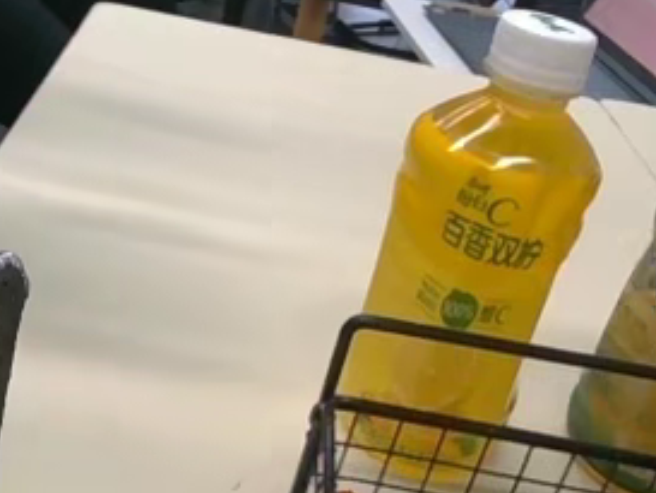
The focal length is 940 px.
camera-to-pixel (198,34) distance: 0.680 m
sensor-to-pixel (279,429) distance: 0.347 m
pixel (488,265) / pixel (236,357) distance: 0.120 m
